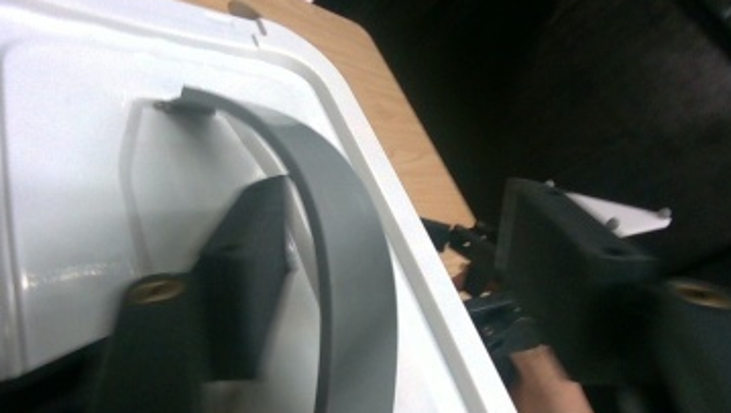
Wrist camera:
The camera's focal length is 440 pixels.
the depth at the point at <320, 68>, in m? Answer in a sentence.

The camera sees the point at <320, 68> at a depth of 0.207 meters.

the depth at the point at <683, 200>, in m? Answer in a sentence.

The camera sees the point at <683, 200> at a depth of 1.184 meters.

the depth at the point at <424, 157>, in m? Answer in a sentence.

The camera sees the point at <424, 157> at a depth of 0.562 meters.

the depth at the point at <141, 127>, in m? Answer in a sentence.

The camera sees the point at <141, 127> at a depth of 0.131 meters.

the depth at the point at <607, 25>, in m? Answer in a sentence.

The camera sees the point at <607, 25> at a depth of 1.231 meters.

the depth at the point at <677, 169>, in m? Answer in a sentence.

The camera sees the point at <677, 169> at a depth of 1.182 meters.

